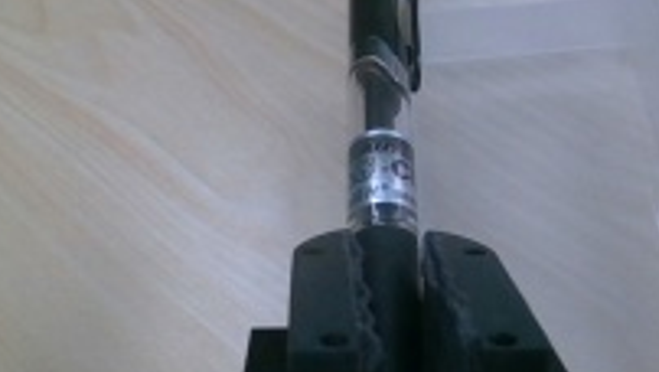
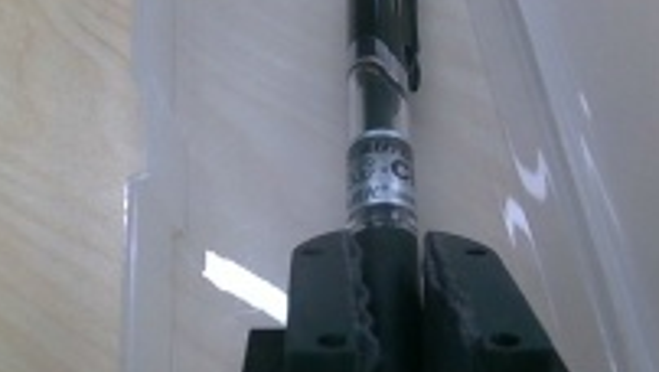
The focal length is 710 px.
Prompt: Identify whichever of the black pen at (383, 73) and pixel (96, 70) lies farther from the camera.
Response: pixel (96, 70)

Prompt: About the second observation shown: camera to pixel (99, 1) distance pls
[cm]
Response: It's about 17.3 centimeters away.

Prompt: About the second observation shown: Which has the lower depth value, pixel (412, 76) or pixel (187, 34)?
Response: Pixel (412, 76) is closer.

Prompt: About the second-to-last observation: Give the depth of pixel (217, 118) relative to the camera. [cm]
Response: Looks like 22.7 centimeters.

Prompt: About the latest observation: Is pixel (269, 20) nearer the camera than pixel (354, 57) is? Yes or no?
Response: no

